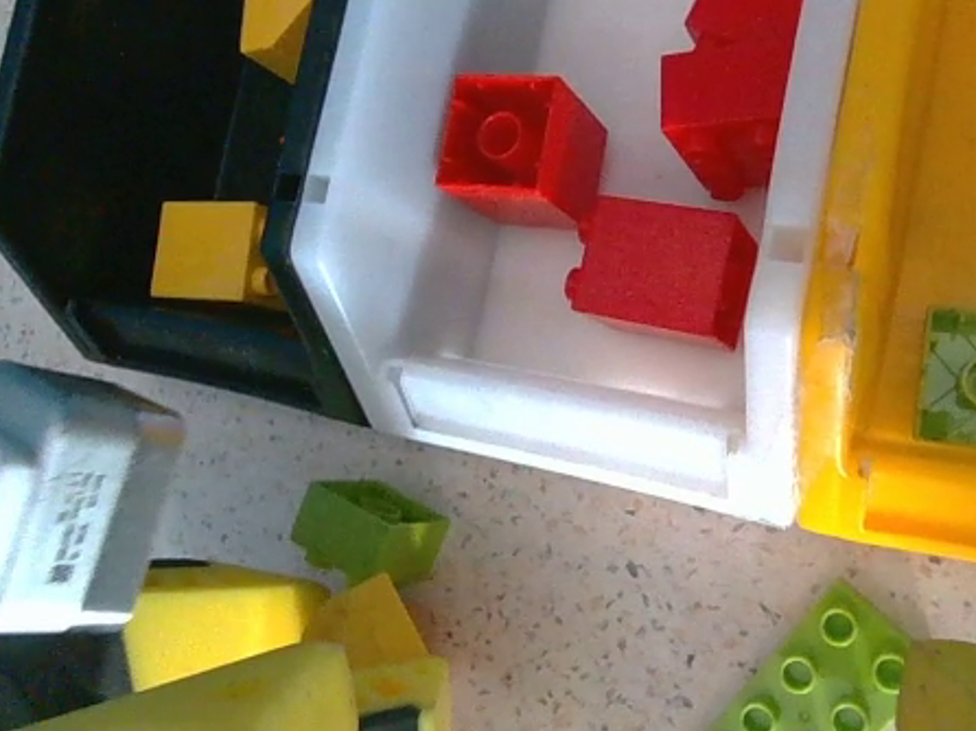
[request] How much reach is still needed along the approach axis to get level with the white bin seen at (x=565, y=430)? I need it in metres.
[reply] 0.118 m
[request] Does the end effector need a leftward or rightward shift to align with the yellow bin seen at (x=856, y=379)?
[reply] Right
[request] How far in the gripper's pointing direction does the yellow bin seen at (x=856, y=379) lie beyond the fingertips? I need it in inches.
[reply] 3.3 in
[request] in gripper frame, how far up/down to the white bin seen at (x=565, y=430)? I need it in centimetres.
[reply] Down 3.7 cm
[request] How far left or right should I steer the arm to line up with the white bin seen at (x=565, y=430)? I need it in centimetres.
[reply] Left 1.3 cm
